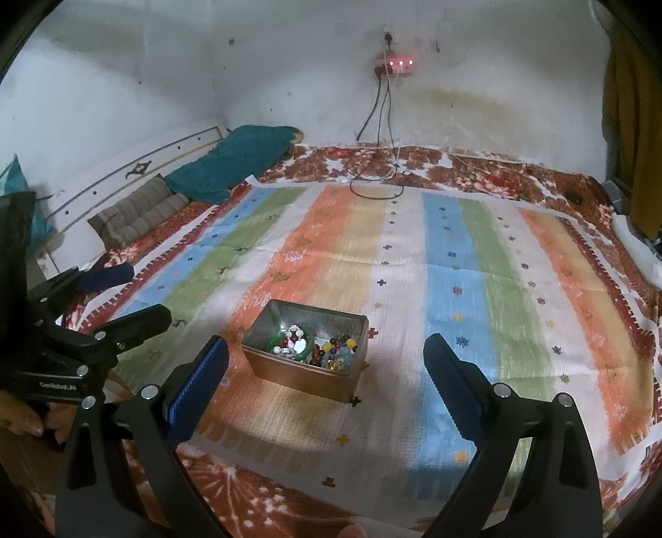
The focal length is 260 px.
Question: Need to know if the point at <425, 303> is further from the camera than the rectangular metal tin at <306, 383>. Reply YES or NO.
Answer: YES.

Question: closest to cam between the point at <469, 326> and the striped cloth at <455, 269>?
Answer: The point at <469, 326>.

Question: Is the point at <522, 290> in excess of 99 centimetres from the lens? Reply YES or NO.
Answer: NO.

